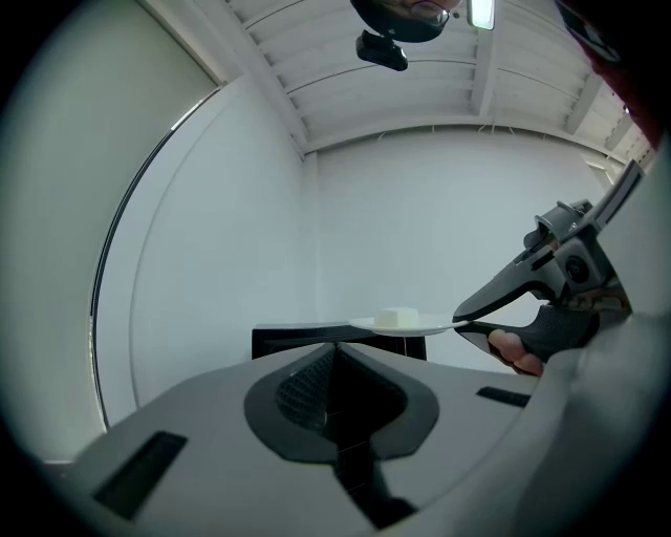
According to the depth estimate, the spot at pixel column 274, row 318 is 87.9 cm from the camera.
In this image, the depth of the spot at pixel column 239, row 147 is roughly 67.3 cm.
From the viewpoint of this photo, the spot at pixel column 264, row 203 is 88.5 cm away.
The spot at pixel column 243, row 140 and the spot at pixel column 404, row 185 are 132.2 cm apart.
